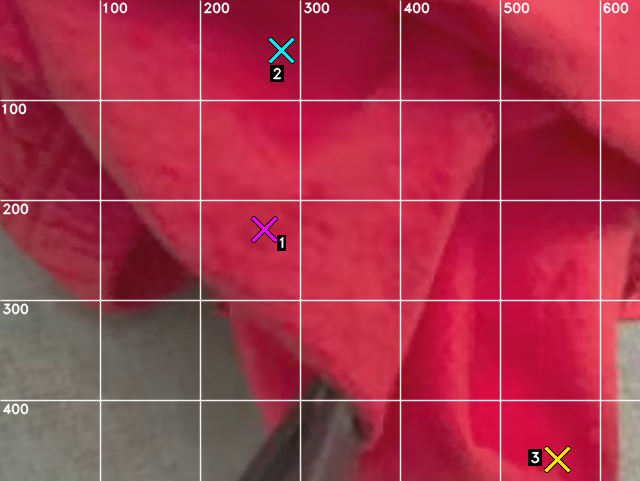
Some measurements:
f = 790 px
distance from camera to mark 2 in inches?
Approximately 3.9 in

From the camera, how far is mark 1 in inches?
Approximately 3.7 in

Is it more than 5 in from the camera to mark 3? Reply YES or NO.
NO

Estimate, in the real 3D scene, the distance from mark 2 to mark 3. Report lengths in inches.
Approximately 2.4 in

